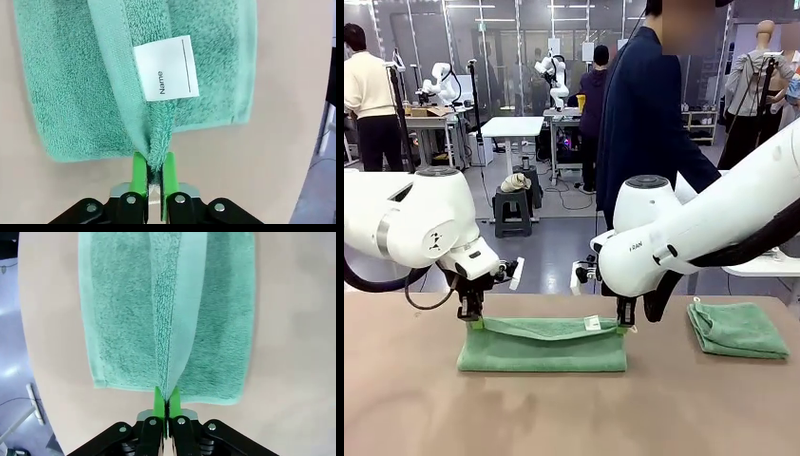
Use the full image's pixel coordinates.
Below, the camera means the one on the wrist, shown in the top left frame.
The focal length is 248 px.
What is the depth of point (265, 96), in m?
0.21
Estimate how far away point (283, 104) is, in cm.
22.3
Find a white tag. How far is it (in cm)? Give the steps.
Position in the image: (165, 68)
Endpoints: (139, 75), (194, 65)
Size in pixels = √((194 - 139)² + (75 - 65)²) = 56 px
True size ≈ 2.9 cm
Depth = focal length × true size / size in pixels = 248 × 2.9 / 56 = 12.8 cm
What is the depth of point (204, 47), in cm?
18.6
